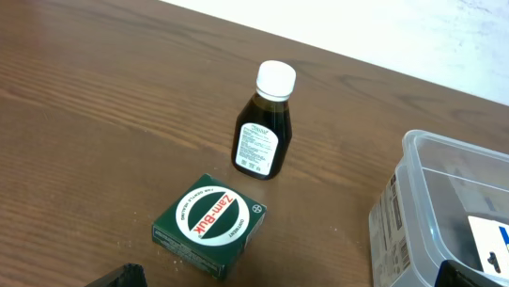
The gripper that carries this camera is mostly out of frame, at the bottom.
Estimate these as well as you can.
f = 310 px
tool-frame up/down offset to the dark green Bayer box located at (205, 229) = 68 mm down
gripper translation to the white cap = 6 mm to the left, then 32 mm up, then 179 mm forward
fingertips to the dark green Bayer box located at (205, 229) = 146 mm
